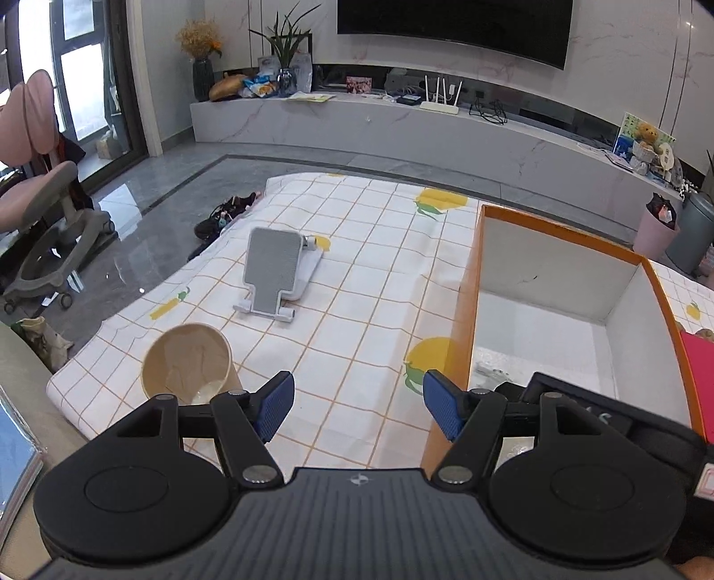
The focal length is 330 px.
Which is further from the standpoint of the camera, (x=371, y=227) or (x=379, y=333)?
(x=371, y=227)

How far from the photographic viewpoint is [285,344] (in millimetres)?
332

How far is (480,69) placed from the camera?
4.552 feet

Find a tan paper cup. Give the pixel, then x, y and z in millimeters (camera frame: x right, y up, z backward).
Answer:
(188,362), at (-143, -52, -248)

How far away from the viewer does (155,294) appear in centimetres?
41.0

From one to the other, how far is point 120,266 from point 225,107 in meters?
1.293

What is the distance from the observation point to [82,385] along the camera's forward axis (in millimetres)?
275

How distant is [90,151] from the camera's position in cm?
193.4

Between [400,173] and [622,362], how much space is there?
1460 mm

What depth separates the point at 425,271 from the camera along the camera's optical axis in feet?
1.360

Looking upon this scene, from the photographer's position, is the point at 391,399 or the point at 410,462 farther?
the point at 391,399

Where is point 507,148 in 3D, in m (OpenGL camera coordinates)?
(0.730, 0.748, -1.421)

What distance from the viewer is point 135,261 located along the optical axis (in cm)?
108.4

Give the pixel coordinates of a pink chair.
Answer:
[40, 179]

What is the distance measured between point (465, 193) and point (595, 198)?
75.3cm

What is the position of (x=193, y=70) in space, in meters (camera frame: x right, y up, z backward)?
(-1.133, 1.557, -1.662)

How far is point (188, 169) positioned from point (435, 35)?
5.092 ft

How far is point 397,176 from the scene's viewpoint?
1548 millimetres

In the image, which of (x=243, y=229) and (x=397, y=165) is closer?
(x=243, y=229)
